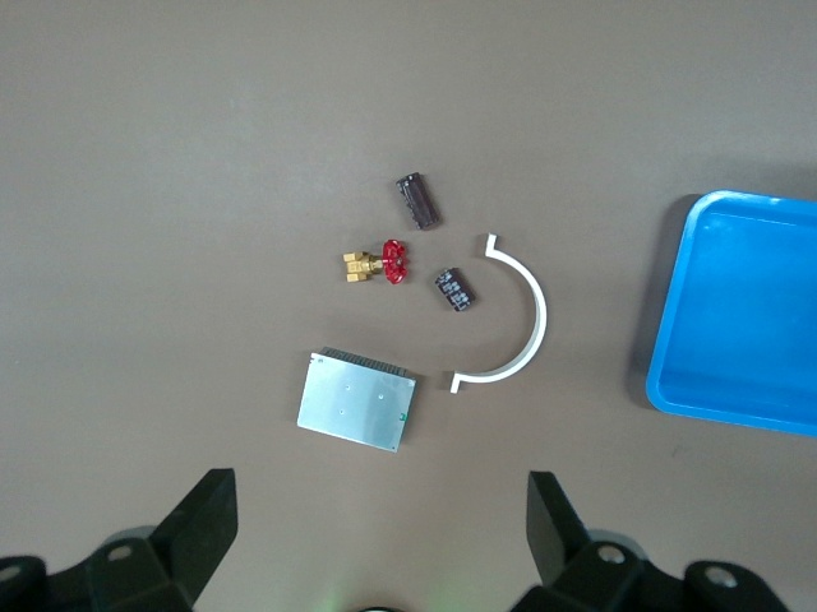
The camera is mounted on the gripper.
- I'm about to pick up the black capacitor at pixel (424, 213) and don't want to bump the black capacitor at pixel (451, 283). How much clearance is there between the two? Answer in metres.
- 0.05 m
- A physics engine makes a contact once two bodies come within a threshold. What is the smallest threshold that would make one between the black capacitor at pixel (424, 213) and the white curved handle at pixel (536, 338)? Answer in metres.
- 0.06 m
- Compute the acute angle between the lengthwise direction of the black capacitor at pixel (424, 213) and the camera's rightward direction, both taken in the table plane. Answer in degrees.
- 64 degrees
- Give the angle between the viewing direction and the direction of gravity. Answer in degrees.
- 11 degrees
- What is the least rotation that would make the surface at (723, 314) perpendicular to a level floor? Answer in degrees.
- 90 degrees
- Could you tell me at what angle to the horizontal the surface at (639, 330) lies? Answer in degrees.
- 0 degrees
